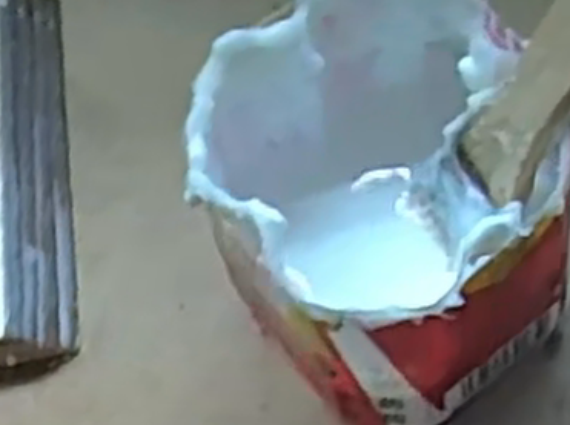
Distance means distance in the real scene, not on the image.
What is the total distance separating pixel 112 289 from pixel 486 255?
0.397 feet

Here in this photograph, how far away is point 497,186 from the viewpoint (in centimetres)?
23.8

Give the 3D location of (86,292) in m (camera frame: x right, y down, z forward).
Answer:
(-0.050, 0.020, 0.308)

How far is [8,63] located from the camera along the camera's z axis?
324 mm

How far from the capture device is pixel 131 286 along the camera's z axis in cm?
30.8

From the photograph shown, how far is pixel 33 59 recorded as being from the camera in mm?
332

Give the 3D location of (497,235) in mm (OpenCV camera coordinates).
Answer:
(37, 4, 217)

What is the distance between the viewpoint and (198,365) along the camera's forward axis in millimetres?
295

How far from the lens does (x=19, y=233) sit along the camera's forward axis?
304 millimetres

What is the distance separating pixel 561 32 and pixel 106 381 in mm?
144

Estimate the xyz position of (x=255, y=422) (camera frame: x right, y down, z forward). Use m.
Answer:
(-0.007, 0.048, 0.286)

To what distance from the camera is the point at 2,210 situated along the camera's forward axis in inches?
11.99

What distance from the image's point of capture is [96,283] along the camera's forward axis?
1.016 ft

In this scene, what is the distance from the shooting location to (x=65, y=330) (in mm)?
301

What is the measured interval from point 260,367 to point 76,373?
0.149 feet
